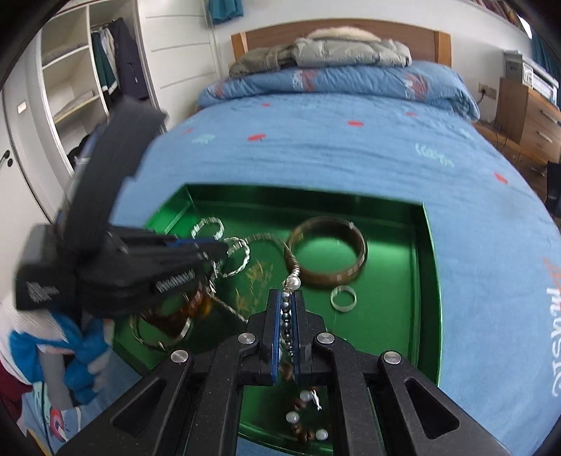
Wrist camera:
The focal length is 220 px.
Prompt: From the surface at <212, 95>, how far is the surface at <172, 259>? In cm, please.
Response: 129.1

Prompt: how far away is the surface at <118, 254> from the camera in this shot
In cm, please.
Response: 8.1

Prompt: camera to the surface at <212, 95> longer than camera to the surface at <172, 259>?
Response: Yes.

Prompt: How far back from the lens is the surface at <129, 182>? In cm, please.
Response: 42.1

